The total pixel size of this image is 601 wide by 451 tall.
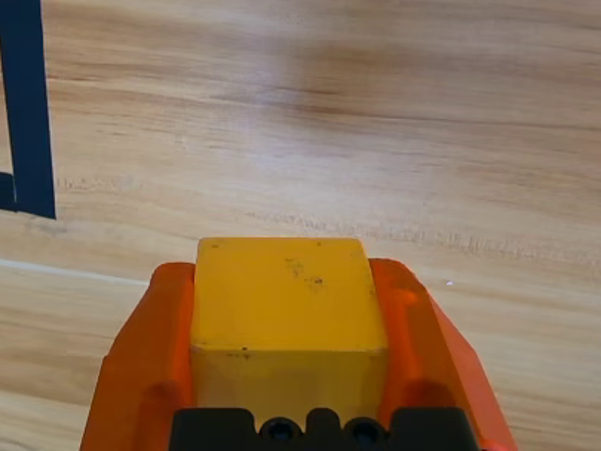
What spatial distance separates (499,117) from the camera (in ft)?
0.78

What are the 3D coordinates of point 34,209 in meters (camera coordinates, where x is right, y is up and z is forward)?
(-0.128, 0.008, 0.272)

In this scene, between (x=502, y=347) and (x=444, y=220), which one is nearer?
(x=444, y=220)

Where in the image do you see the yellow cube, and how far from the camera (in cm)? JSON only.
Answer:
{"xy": [287, 312], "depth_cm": 12.8}

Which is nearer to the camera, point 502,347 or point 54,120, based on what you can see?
point 54,120

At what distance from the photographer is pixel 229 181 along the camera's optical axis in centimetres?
25.7

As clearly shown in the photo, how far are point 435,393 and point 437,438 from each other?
0.02 m

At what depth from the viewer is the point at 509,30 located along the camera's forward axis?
0.22 meters

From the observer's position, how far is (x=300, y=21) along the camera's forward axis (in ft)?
0.74

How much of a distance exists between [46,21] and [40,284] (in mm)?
131

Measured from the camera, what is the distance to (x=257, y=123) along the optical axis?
245 mm

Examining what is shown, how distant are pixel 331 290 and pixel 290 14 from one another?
0.436 ft

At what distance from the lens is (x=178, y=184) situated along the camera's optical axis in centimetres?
26.0

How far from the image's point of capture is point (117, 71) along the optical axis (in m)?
0.24

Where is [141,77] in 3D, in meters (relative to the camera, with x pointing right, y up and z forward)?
(-0.066, 0.061, 0.241)

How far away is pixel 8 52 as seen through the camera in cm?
24.0

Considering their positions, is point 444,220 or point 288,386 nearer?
point 288,386

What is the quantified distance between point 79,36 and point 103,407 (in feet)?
0.61
